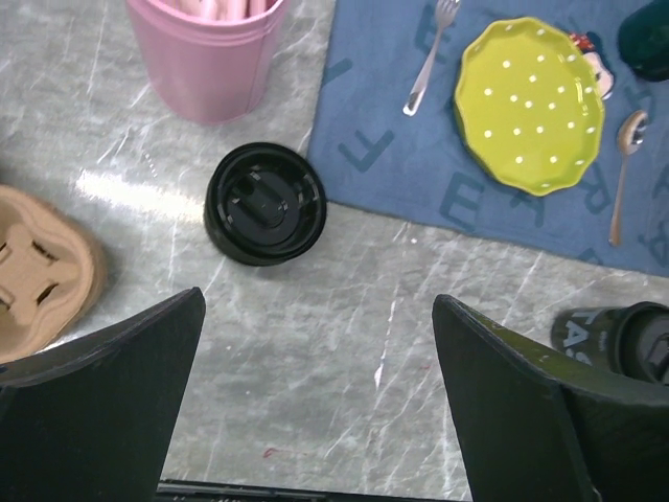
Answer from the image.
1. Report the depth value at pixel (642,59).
approx. 49.4 cm
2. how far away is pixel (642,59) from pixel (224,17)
approx. 50.6 cm
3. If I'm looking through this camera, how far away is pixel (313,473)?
approx. 38.4 cm
